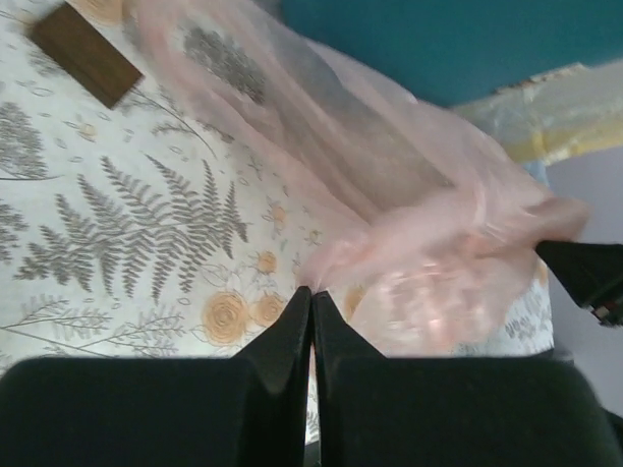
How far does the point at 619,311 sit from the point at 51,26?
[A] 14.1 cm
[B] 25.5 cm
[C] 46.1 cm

[C] 46.1 cm

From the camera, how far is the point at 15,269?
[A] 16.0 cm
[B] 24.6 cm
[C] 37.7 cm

[B] 24.6 cm

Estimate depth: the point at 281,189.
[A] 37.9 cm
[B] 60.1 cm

[A] 37.9 cm

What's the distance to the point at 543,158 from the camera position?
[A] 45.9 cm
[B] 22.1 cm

[A] 45.9 cm

